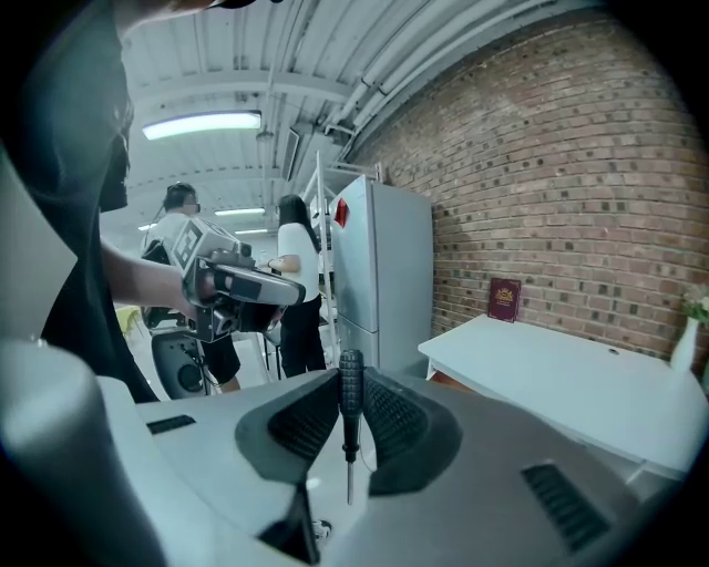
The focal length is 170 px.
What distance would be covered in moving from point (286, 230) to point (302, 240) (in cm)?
12.0

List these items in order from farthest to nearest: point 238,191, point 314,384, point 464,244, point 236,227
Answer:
point 236,227 → point 238,191 → point 464,244 → point 314,384

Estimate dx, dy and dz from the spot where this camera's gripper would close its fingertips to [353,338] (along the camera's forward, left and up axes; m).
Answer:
(1.016, -0.009, -0.317)

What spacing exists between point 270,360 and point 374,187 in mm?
2032

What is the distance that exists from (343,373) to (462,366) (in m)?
0.571

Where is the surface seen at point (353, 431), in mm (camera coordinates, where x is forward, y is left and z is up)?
(98, 0, -106)

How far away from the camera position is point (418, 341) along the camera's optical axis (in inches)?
44.60

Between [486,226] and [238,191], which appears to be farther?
[238,191]

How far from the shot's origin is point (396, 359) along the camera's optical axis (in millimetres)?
1046

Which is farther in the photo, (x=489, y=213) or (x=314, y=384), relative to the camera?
(x=489, y=213)

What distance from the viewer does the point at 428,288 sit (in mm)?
1111

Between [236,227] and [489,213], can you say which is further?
[236,227]

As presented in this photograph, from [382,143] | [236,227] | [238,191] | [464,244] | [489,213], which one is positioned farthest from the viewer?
[236,227]

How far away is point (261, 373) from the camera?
124.4cm

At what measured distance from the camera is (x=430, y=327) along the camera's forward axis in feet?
3.889

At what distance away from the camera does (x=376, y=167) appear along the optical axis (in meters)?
1.493

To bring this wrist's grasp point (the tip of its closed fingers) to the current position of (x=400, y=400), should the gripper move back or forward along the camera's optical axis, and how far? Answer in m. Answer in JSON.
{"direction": "back", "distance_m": 0.032}

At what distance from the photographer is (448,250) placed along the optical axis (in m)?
1.062

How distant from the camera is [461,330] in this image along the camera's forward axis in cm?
71.7

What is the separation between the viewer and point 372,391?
0.097 metres

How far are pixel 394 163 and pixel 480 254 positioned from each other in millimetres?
1143

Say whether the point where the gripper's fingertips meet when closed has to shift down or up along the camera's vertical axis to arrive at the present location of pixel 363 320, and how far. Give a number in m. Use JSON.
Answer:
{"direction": "down", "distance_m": 0.160}

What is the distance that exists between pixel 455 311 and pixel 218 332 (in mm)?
1260

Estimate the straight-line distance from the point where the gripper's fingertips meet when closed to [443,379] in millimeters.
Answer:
737

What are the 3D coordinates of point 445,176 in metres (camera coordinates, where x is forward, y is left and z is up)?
(0.960, -0.641, 0.754)

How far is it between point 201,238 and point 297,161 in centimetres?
273.6

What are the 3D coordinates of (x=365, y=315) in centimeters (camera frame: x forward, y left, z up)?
(95.6, -6.5, -17.6)
